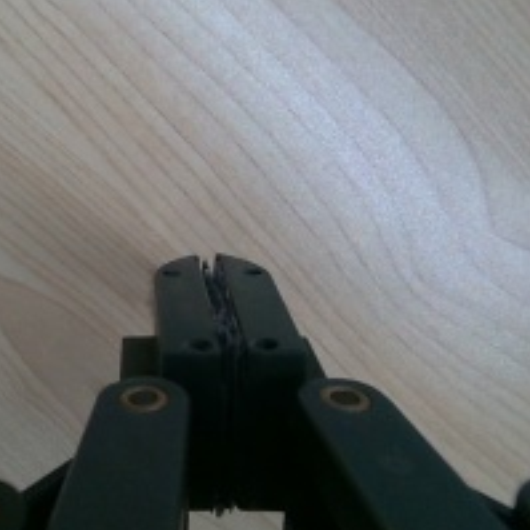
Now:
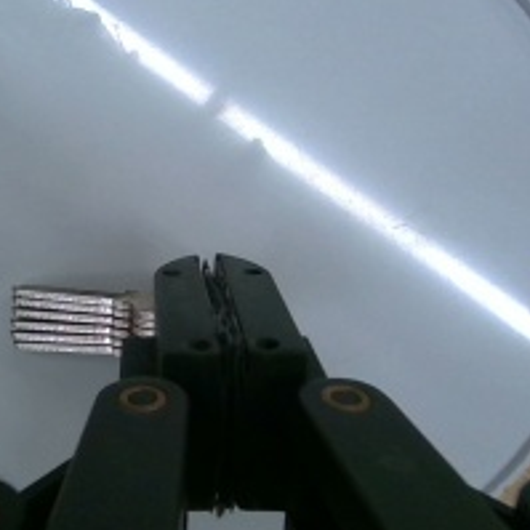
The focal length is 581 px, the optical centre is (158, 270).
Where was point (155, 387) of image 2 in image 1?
on the gripper
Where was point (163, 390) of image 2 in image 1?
on the gripper
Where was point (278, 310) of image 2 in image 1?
on the gripper
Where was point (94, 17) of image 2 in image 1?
out of view
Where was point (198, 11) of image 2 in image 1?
out of view
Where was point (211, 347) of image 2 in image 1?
on the gripper
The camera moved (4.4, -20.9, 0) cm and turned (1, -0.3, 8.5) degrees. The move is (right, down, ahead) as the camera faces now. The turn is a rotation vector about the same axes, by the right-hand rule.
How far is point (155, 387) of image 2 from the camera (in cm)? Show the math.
Same point in image 1: it moves with the camera, so can't triangulate
Depth ≈ 7.5 cm
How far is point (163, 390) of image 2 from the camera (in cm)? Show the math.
Same point in image 1: it moves with the camera, so can't triangulate
Depth ≈ 7.5 cm
